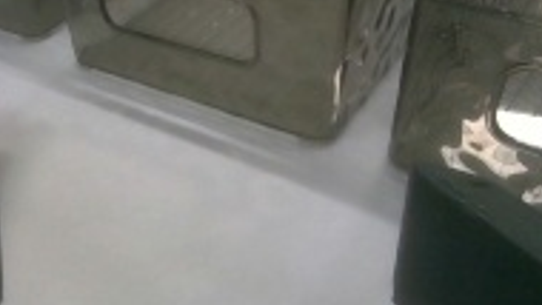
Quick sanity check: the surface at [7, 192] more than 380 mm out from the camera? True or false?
false
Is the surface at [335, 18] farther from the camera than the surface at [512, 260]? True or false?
true
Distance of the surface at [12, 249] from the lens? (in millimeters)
228 mm
